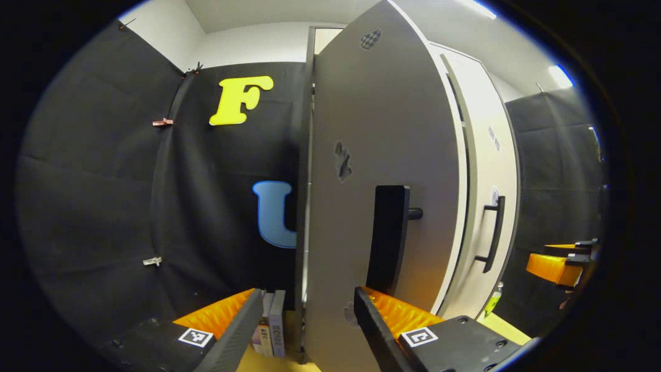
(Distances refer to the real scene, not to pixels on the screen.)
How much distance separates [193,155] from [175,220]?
36.2 cm

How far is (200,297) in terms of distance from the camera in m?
0.695

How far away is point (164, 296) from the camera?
54.5 cm

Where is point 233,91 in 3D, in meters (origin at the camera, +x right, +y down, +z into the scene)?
(-0.479, -0.566, 0.819)

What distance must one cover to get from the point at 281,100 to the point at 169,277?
115.3cm

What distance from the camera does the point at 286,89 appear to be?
0.889 meters

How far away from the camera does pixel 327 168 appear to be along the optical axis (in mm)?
311

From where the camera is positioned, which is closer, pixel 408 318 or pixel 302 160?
pixel 408 318

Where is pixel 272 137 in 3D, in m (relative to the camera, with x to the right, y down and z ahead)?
(-0.262, -0.258, 0.853)

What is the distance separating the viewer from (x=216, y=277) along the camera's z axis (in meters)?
0.745

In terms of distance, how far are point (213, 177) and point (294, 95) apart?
1.983 feet

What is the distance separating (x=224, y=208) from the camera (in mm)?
789

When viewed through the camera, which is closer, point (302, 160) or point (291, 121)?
point (302, 160)

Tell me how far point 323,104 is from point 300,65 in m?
0.870

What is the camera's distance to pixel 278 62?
907mm

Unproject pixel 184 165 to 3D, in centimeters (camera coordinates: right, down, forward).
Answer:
(-66.4, -12.0, 72.8)

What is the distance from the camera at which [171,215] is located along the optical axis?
0.682 meters

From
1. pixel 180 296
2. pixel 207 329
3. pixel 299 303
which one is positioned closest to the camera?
pixel 207 329

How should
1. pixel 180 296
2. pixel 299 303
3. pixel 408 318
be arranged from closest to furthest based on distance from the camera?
pixel 408 318 → pixel 299 303 → pixel 180 296

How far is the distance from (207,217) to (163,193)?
0.258 meters

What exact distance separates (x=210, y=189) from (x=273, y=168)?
12.45 inches

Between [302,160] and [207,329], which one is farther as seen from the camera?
[302,160]

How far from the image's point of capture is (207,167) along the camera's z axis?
77.0 centimetres
